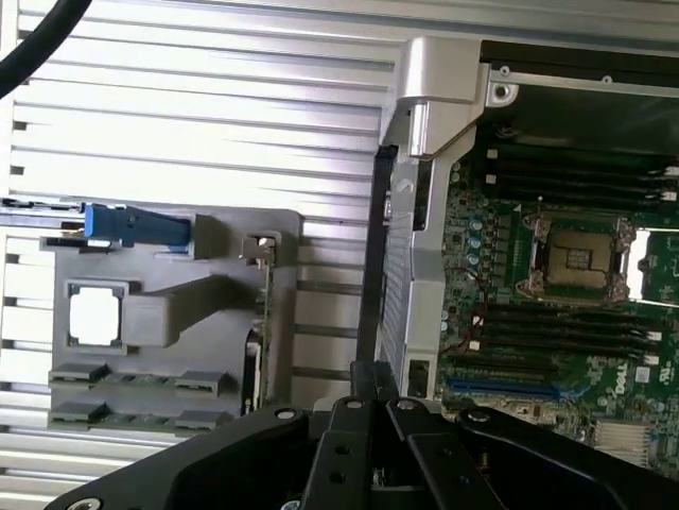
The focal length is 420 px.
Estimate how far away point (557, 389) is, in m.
0.36
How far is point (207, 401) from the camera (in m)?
0.37
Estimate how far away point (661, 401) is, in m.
0.36
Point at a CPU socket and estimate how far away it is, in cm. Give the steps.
Pixel: (578, 252)
Opposite edges: (532, 254), (627, 264)
Size in the image = √((627 - 532)² + (264 - 254)²) = 96 px
Actual size ≈ 7.9 cm
Depth = focal length · actual size / size in the image = 420 · 7.9 / 96 = 34.6 cm
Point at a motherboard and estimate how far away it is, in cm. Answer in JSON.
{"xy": [559, 318], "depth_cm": 35.3}
